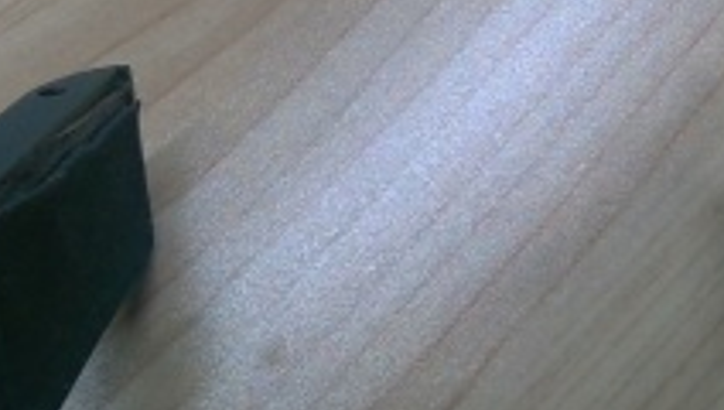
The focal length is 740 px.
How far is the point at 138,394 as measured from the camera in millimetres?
98

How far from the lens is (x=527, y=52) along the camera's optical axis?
0.364 ft

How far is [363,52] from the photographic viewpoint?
0.367ft

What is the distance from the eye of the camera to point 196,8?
115 mm

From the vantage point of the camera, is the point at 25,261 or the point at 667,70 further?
the point at 667,70

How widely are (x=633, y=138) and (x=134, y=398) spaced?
0.252ft

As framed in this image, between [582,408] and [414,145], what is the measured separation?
42 mm

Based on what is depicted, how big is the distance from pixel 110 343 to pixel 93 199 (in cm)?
2.8

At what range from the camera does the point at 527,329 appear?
3.89 inches

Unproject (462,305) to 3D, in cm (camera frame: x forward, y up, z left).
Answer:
(10.0, -1.3, -1.4)

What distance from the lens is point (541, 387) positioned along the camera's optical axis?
0.317 ft

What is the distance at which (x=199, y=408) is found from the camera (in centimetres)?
9.7

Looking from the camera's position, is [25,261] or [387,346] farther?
[387,346]

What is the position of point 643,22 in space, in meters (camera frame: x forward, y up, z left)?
(0.112, 0.029, -0.044)

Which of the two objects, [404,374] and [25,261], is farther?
[404,374]

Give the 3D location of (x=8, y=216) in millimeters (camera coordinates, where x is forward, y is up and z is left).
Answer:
(66, -1, 31)

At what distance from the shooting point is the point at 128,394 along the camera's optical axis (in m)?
0.10

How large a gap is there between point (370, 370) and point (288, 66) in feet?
0.15

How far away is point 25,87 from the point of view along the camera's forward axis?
11.1 cm
